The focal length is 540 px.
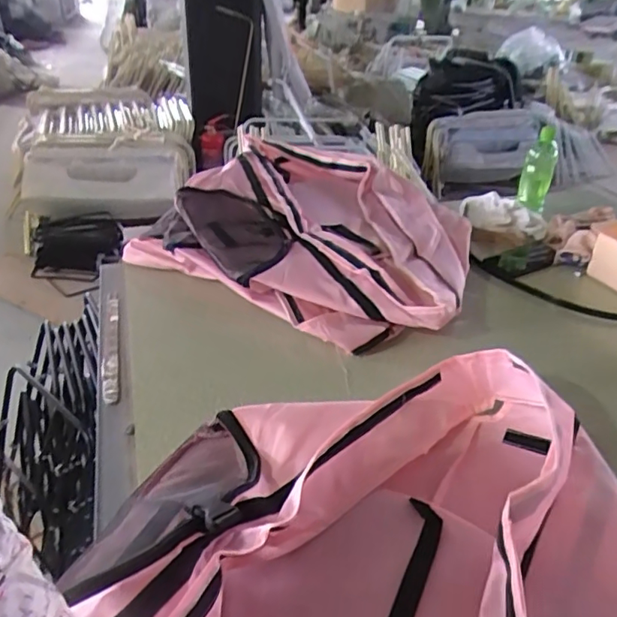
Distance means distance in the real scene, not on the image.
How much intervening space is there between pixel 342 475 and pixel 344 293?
0.34 meters

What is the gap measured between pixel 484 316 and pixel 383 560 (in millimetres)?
499

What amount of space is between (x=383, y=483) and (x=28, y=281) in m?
2.24

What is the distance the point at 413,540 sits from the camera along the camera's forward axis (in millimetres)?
514

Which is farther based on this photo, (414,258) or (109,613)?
(414,258)

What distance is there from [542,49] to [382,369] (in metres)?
1.93

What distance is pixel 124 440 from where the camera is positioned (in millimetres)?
671

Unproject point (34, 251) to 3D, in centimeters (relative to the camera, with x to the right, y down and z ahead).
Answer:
(-122.5, -25.7, 240.2)

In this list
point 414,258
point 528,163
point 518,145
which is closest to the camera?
point 414,258

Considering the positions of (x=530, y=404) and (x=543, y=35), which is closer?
(x=530, y=404)

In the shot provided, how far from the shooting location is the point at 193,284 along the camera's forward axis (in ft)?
3.12

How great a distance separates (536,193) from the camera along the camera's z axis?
43.68 inches

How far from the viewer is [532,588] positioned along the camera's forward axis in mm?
465

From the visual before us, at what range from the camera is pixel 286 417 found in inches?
24.02

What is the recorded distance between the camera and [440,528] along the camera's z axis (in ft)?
1.70

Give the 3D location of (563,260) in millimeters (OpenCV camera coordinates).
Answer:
(464, -88, 991)

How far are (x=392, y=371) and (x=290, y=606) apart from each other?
0.39 metres

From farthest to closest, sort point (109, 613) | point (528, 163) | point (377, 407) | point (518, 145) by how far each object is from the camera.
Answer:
point (518, 145) → point (528, 163) → point (377, 407) → point (109, 613)

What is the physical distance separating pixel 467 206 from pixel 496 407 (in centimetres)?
60.7

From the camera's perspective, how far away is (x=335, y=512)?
52.8 cm

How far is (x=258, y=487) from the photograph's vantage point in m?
0.53

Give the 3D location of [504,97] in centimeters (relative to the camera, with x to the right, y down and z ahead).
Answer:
(81.8, -88.4, 228.4)

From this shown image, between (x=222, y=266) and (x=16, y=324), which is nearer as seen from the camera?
(x=222, y=266)
